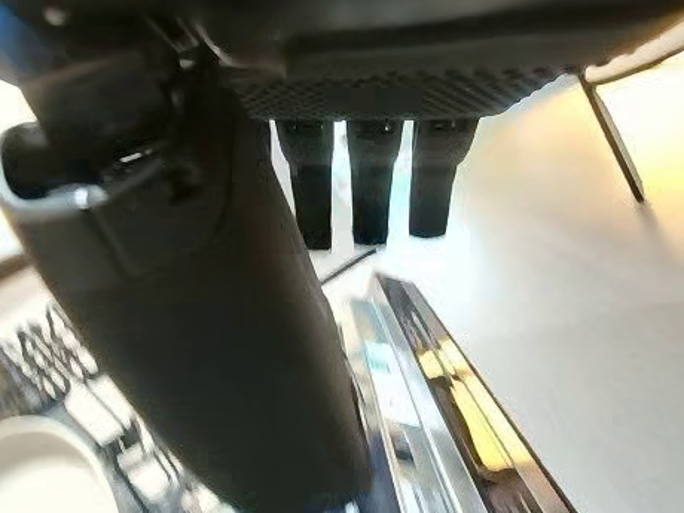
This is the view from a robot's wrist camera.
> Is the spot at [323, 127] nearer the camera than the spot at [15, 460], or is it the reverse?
The spot at [323, 127]
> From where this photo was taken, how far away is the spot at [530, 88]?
7.1 cm
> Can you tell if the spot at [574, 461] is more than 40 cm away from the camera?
Nope
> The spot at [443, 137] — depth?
11.0 cm
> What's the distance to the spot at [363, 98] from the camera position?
7.9 cm
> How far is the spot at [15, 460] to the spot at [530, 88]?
30.1 cm
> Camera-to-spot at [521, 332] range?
27.6 cm
